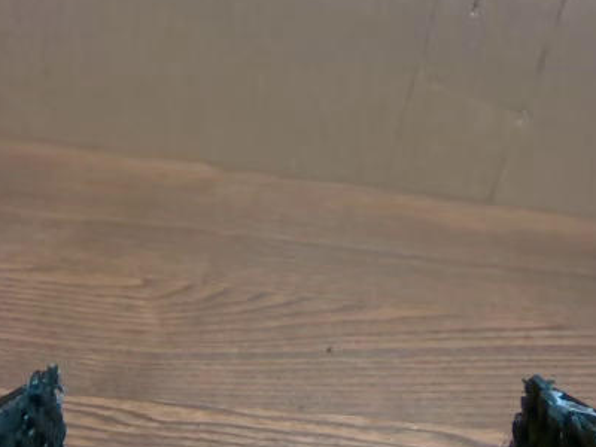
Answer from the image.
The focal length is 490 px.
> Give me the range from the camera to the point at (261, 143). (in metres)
0.608 m
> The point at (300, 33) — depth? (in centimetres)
55.2 cm
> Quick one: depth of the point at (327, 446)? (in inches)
11.1 in
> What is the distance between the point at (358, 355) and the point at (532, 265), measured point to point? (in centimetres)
26.6 cm
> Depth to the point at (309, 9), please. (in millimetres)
541 mm
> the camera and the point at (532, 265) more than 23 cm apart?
yes
